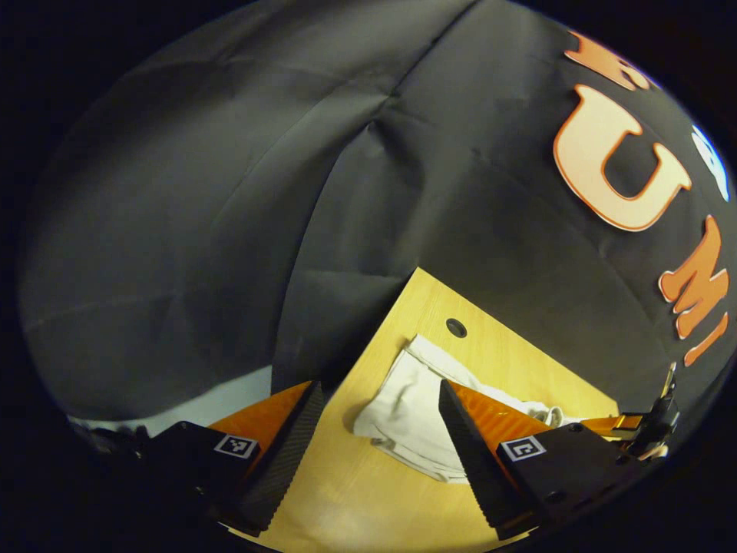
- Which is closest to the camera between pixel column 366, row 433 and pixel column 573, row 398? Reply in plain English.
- Between pixel column 366, row 433 and pixel column 573, row 398, the one that comes first in depth is pixel column 366, row 433.
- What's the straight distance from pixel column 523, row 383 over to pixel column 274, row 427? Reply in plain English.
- Pixel column 274, row 427 lies at a distance from pixel column 523, row 383 of about 55.5cm.
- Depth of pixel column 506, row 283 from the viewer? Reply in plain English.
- Pixel column 506, row 283 sits 51.9cm from the camera.
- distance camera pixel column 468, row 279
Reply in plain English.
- The z-distance from the camera to pixel column 468, row 279 is 55.7cm.
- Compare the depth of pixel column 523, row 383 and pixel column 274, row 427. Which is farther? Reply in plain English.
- In terms of distance to the camera, between pixel column 523, row 383 and pixel column 274, row 427 the larger belongs to pixel column 523, row 383.
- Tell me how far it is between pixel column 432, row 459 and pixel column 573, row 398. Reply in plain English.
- distance from pixel column 432, row 459 to pixel column 573, row 398 is roughly 57.0cm
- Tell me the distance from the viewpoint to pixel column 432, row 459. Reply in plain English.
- From where the picture was taken, pixel column 432, row 459 is about 22.2cm away.
